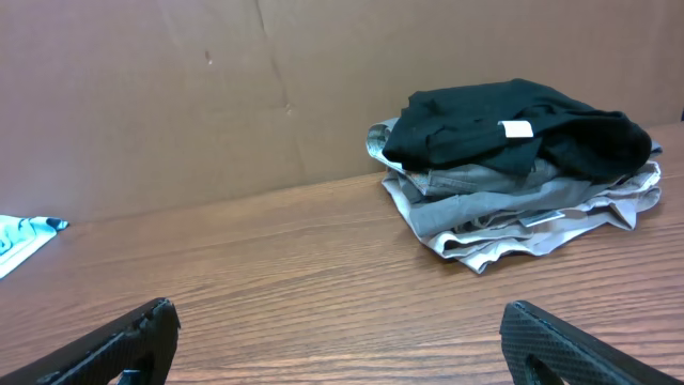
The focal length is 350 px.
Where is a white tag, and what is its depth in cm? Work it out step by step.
Pixel: (518, 127)
Edge pixels: (504, 129), (531, 129)
Size in pixels = 531 - 504 = 27 px
Actual size ~ 2.6 cm
Distance = focal length * actual size / size in pixels = 350 * 2.6 / 27 = 33.7 cm
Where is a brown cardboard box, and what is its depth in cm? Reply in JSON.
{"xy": [184, 102], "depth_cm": 58.6}
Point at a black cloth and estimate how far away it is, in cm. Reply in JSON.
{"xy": [447, 135], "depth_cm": 37.0}
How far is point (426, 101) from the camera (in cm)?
45.8
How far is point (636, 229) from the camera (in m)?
0.365
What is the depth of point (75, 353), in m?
0.062
